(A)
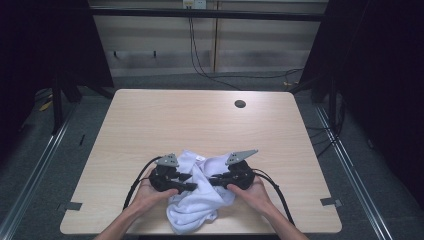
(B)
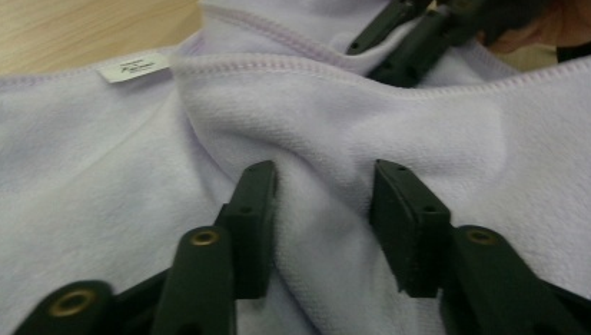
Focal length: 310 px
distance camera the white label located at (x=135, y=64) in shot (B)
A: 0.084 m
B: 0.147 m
B: 0.147 m

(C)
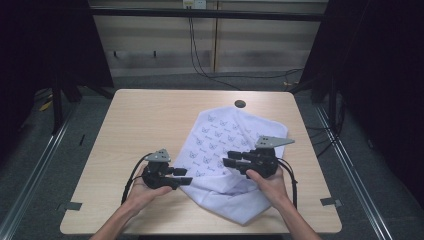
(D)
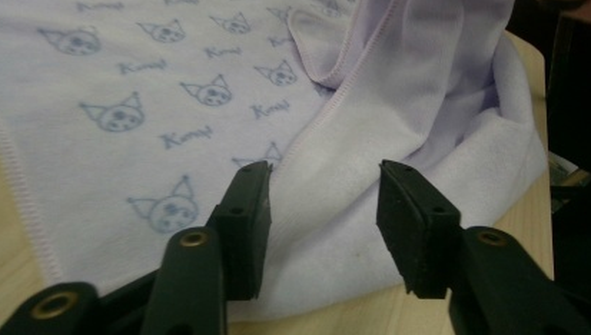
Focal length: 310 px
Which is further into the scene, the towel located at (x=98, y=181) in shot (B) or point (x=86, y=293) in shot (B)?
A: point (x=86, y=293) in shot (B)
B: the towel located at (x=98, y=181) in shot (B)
B: the towel located at (x=98, y=181) in shot (B)

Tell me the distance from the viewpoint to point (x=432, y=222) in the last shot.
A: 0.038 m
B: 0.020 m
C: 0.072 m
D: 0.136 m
C: 0.072 m

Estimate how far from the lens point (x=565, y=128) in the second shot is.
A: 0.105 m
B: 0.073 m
A: 0.105 m

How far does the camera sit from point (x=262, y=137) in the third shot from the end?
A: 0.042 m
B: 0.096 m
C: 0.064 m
B: 0.096 m

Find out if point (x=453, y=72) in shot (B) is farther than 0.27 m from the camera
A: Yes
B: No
B: No

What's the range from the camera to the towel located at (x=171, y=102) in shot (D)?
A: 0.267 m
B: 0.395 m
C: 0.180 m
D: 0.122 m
C: 0.180 m

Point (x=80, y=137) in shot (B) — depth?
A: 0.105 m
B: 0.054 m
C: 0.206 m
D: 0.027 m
A: 0.105 m

